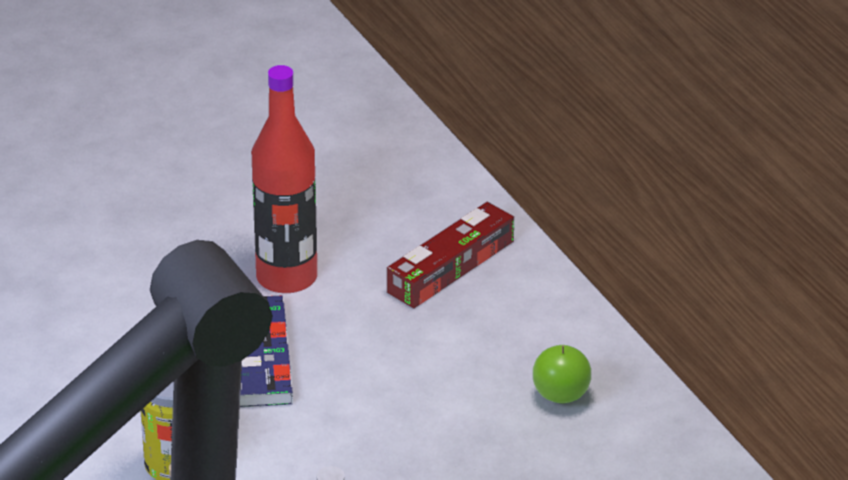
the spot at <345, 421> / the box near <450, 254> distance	1.0 ft
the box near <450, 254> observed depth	11.9 ft
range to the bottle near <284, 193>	11.6 ft
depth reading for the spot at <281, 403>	11.3 ft
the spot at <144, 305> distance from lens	11.8 ft
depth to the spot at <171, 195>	12.4 ft
